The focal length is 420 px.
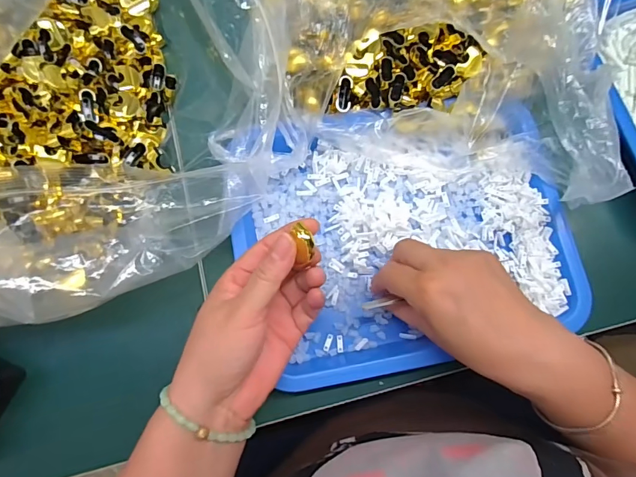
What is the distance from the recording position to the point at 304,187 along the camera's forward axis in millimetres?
385

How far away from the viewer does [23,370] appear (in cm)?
34.8

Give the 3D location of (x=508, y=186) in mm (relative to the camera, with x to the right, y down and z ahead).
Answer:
(173, -47, 385)

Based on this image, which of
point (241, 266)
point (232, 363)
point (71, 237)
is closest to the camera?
point (232, 363)

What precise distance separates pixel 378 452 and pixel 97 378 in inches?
9.72

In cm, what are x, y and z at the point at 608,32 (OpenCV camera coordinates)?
(29.1, -20.6, 42.3)

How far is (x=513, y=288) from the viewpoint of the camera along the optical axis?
0.298 meters

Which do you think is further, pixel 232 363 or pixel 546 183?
pixel 546 183

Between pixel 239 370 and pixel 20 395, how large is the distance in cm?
21.9

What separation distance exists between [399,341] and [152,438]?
20.1 cm

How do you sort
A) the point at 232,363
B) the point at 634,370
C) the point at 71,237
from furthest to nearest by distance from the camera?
the point at 634,370
the point at 71,237
the point at 232,363

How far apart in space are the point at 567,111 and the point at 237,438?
0.322 metres

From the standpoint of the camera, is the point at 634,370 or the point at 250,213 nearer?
the point at 250,213

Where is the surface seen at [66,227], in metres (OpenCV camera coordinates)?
(-0.211, -0.009, 0.358)

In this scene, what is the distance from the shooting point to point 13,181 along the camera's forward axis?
0.351 m

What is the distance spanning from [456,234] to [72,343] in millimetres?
341

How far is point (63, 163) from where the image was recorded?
0.354m

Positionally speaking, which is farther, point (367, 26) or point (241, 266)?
point (367, 26)

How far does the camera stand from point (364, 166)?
0.385 metres

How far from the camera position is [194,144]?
0.380m

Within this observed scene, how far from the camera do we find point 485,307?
275mm

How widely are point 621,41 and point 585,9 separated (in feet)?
0.314

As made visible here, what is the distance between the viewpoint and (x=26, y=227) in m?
0.340
